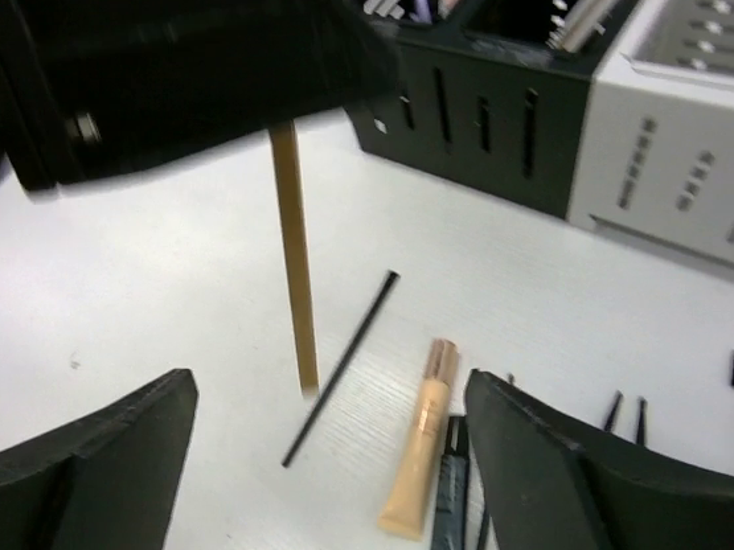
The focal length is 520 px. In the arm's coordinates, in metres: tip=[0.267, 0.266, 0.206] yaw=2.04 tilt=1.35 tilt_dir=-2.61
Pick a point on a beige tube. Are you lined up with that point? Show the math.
Beige tube: pixel (422, 443)
Going straight down, the gripper lands at: (421, 488)
Error right in the image ≈ 0.003 m
Error up in the image ≈ 0.026 m
Image right, in the arm's axes = (cos(yaw), sin(yaw)) = (cos(2.04), sin(2.04)) = (-0.452, 0.892)
Image up, in the arm's axes = (-sin(yaw), cos(yaw)) = (-0.892, -0.452)
Move = error right · image right + error up · image up = 0.003 · (-0.452, 0.892) + 0.026 · (-0.892, -0.452) = (-0.025, -0.009) m
New position = tip + move = (0.267, 0.266) + (-0.025, -0.009) = (0.242, 0.257) m
Length of the move = √((-0.025)² + (-0.009)²) = 0.027 m
Lined up (within 0.02 m)? 0.027 ≥ 0.02, so no
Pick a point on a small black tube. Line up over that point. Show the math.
Small black tube: pixel (448, 503)
Going straight down, the gripper lands at: (421, 488)
Error right in the image ≈ 0.016 m
Error up in the image ≈ -0.009 m
Image right, in the arm's axes = (cos(yaw), sin(yaw)) = (cos(2.04), sin(2.04)) = (-0.452, 0.892)
Image up, in the arm's axes = (-sin(yaw), cos(yaw)) = (-0.892, -0.452)
Move = error right · image right + error up · image up = 0.016 · (-0.452, 0.892) + (-0.009) · (-0.892, -0.452) = (0.001, 0.018) m
New position = tip + move = (0.267, 0.266) + (0.001, 0.018) = (0.268, 0.284) m
Length of the move = √(0.001² + 0.018²) = 0.018 m
Lined up before moving (within 0.02 m)? 0.018 < 0.02, so yes
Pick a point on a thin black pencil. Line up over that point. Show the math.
Thin black pencil: pixel (348, 353)
Going straight down, the gripper lands at: (421, 488)
Error right in the image ≈ -0.046 m
Error up in the image ≈ 0.097 m
Image right, in the arm's axes = (cos(yaw), sin(yaw)) = (cos(2.04), sin(2.04)) = (-0.452, 0.892)
Image up, in the arm's axes = (-sin(yaw), cos(yaw)) = (-0.892, -0.452)
Move = error right · image right + error up · image up = -0.046 · (-0.452, 0.892) + 0.097 · (-0.892, -0.452) = (-0.066, -0.085) m
New position = tip + move = (0.267, 0.266) + (-0.066, -0.085) = (0.201, 0.181) m
Length of the move = √((-0.066)² + (-0.085)²) = 0.108 m
Lined up before moving (within 0.02 m)? 0.108 ≥ 0.02, so no
